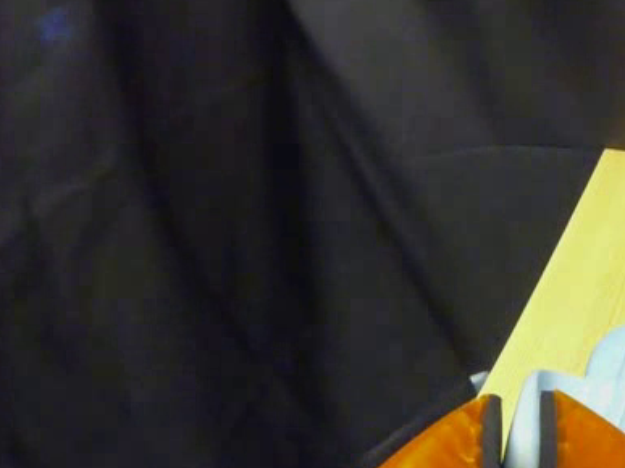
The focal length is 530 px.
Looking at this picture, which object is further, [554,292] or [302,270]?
[302,270]

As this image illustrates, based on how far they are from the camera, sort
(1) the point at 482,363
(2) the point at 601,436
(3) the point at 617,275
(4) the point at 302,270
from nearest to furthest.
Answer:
(2) the point at 601,436 < (3) the point at 617,275 < (4) the point at 302,270 < (1) the point at 482,363

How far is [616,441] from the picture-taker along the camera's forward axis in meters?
0.097

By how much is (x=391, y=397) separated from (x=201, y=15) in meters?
0.698

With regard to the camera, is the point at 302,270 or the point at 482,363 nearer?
the point at 302,270

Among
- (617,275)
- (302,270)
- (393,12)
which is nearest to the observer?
(617,275)

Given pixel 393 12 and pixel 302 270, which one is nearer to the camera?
pixel 393 12

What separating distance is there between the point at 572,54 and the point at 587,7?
71 millimetres

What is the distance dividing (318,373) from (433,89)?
0.486 meters

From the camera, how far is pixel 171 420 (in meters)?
0.541

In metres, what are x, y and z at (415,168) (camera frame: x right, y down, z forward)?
(0.144, -0.105, 0.715)

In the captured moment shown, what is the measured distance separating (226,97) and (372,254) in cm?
34.6

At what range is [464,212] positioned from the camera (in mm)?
735

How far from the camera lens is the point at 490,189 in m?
0.695

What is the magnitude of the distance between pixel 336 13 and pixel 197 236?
0.343 meters

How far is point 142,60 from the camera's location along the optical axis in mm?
481

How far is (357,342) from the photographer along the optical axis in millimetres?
796

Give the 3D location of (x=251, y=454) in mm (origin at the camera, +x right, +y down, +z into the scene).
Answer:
(-108, 322, 636)

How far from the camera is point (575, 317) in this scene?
415 millimetres

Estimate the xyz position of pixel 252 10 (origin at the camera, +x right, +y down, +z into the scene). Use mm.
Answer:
(-90, -281, 551)

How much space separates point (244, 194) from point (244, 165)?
38 millimetres

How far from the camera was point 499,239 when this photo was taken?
0.744 metres

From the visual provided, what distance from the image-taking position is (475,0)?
0.532m
